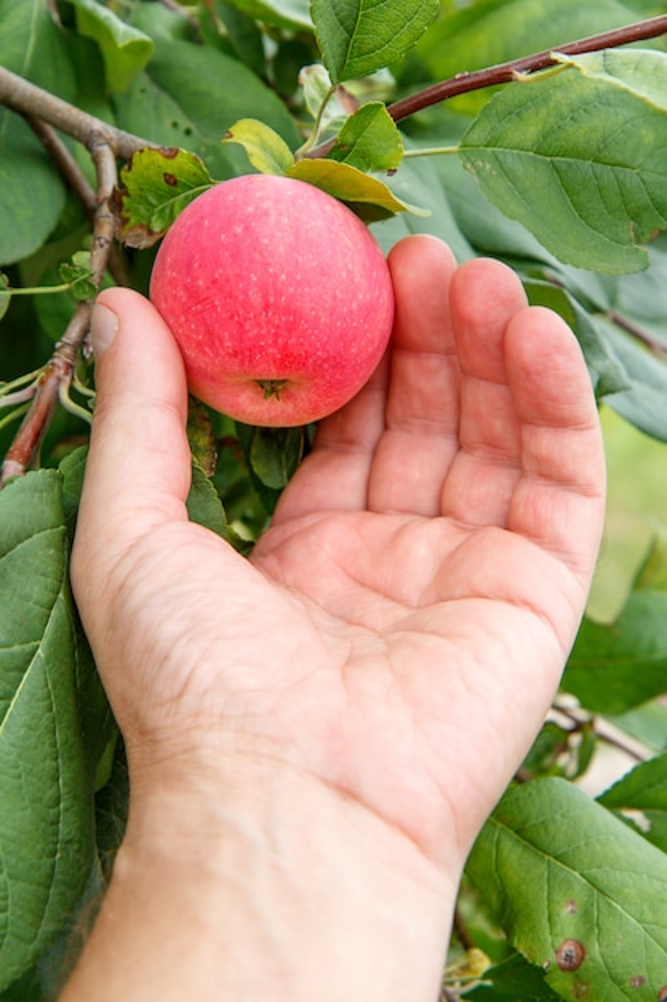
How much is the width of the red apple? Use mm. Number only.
61

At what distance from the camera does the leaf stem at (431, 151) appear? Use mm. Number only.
419

